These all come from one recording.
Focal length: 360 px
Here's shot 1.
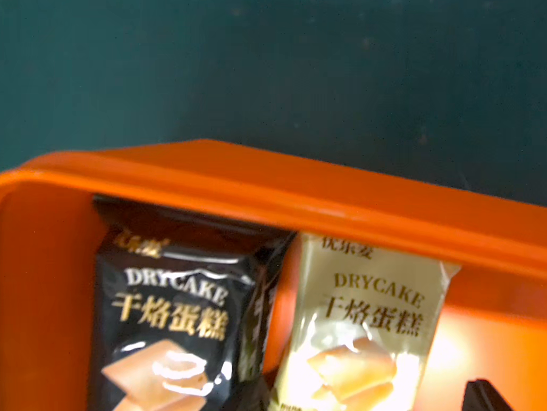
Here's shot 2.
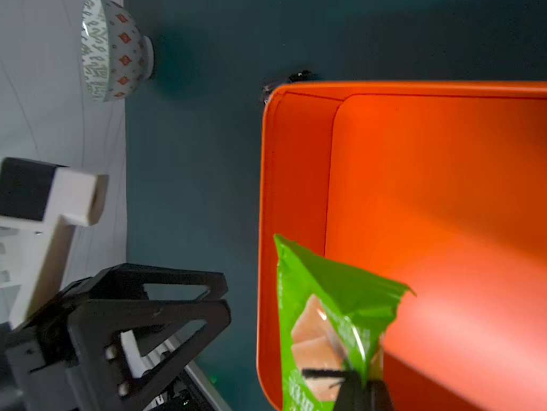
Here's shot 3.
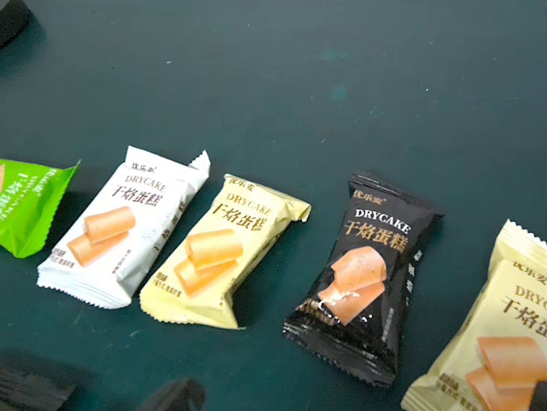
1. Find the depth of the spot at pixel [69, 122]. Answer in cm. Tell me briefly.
30.7 cm from the camera.
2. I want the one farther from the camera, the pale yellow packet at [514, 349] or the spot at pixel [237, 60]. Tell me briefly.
The spot at pixel [237, 60] is the more distant one.
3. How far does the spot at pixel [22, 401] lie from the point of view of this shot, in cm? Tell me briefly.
Maybe 17.5 cm.
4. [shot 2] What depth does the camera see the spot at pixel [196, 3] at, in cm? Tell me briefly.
39.0 cm from the camera.
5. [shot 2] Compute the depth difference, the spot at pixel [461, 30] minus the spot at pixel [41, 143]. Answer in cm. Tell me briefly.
Just about -40.5 cm.
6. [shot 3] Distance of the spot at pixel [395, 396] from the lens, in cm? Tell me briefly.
The camera is 14.5 cm from the spot at pixel [395, 396].
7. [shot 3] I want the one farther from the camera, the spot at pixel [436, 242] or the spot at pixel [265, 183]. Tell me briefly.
Looks like the spot at pixel [265, 183].
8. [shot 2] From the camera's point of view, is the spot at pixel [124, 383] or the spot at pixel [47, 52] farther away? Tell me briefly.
The more distant is the spot at pixel [47, 52].
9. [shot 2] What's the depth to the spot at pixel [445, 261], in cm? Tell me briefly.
18.0 cm, roughly.
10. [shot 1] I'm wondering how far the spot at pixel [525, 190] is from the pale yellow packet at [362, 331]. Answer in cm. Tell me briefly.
Close to 6.6 cm.
